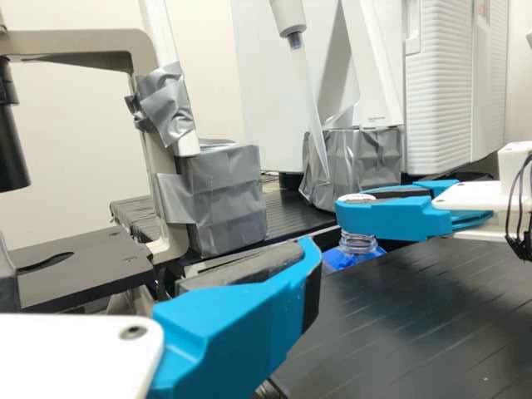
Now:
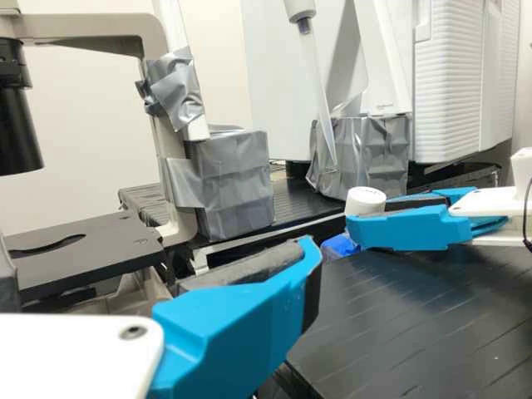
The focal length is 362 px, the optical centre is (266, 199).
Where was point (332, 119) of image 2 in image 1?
[324, 131]
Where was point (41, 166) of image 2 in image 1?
[28, 184]
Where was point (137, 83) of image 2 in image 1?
[127, 98]
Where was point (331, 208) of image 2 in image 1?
[324, 221]
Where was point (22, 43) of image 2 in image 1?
[8, 60]
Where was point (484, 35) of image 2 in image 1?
[473, 47]
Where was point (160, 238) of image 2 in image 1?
[150, 256]
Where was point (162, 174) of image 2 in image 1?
[152, 190]
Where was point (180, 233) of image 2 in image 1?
[171, 249]
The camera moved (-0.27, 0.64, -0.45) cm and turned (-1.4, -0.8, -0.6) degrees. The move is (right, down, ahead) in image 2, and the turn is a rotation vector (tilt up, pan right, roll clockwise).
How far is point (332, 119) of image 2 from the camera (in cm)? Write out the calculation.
In image 1: (324, 131)
Lens distortion: small
Corrected for the turn = (324, 131) rotated by (1.4, 0.8, 0.6) degrees = (330, 122)
Parallax in y = 122 - 119 = 3 px, too small to triangulate
Depth by eye ≈ 49.2 cm
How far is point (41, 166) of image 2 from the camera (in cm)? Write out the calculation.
In image 1: (28, 184)
Lens distortion: small
Corrected for the turn = (28, 184) rotated by (1.4, 0.8, 0.6) degrees = (35, 173)
Parallax in y = 173 - 166 = 7 px, too small to triangulate
Depth by eye ≈ 33.1 cm
